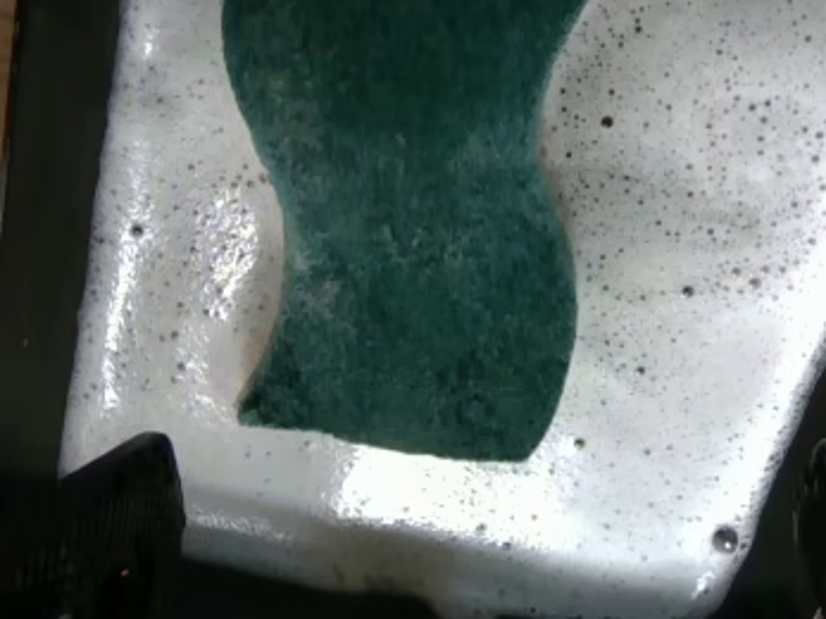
1. Determine if the end effector, advanced 0.2 meters along its pointing direction, would still be short of the green sponge. Yes or no?
No
2. Determine if the end effector, advanced 0.2 meters along its pointing direction, would still be short of the silver tray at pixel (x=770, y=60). Yes or no?
No
3. If the jaws kept going straight ahead, would they pass within 0.035 meters of the green sponge? Yes or no?
Yes
4. Where do I need to move, side to side and up and down, to be pointing at the silver tray? No need to be exact.
Right 0.06 meters and up 0.03 meters
